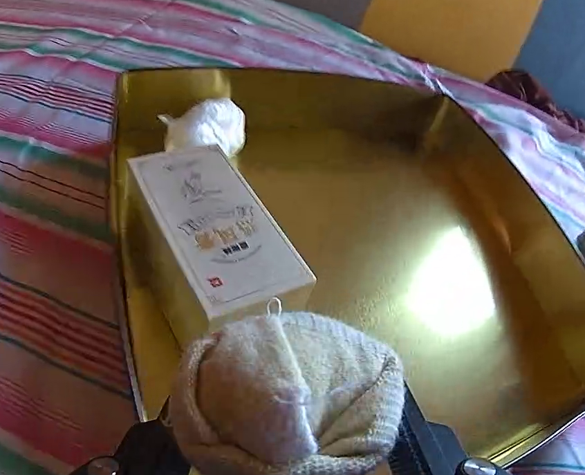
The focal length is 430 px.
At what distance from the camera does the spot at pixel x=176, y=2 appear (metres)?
The depth is 0.452 metres.
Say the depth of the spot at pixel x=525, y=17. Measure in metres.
I'd estimate 0.821 metres.
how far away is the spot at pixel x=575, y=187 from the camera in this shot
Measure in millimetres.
I'd estimate 454 millimetres.
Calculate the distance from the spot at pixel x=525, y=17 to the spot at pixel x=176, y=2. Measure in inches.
Approximately 32.8 inches.
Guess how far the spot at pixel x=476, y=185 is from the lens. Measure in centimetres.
Maybe 33.2 centimetres.
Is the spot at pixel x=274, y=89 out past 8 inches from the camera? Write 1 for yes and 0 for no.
1
